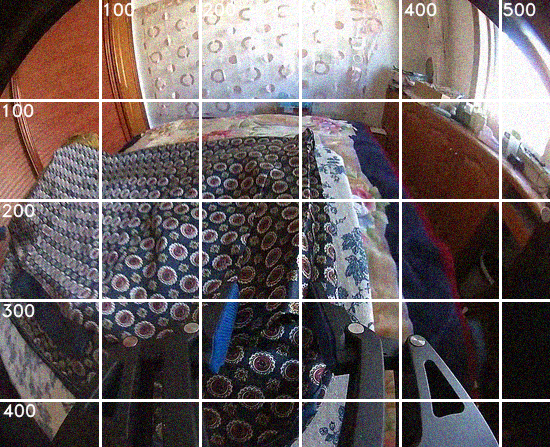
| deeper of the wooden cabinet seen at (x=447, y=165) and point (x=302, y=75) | Point (x=302, y=75) |
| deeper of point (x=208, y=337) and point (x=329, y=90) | Point (x=329, y=90) |
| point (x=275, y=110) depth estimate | 1.71 metres |
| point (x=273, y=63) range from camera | 1.39 metres |
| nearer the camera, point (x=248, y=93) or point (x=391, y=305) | Point (x=391, y=305) |
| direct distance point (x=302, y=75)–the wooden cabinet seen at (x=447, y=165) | 1.37 metres |
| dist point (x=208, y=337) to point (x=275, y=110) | 2.02 metres |
